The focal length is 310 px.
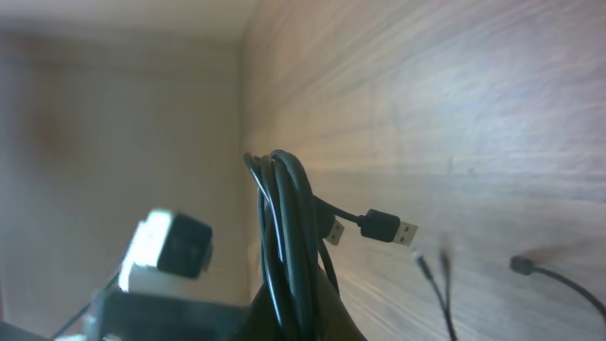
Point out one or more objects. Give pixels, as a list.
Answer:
- flat black plug [388,228]
- cables [288,218]

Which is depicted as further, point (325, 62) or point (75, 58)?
point (75, 58)

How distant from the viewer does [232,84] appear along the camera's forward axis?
35.15 inches

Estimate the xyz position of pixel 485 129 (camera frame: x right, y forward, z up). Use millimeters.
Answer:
(138, 227, 30)

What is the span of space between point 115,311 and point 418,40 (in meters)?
0.302

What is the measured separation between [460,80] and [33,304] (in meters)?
1.018

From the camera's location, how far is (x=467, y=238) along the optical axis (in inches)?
9.63

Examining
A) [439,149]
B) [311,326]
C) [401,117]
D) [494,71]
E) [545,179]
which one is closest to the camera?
[311,326]

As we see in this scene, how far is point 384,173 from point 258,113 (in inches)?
19.10

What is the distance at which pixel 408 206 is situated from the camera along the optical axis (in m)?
0.302

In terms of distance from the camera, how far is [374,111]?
0.345 m

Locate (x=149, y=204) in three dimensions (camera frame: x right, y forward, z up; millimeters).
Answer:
(-405, 821, -92)

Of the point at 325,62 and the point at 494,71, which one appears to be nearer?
the point at 494,71

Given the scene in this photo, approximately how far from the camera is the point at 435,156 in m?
0.270

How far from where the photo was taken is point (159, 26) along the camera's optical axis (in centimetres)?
79.2

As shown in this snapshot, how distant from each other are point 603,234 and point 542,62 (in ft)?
0.351

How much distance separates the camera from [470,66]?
0.235m

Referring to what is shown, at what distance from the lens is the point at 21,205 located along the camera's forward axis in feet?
2.402
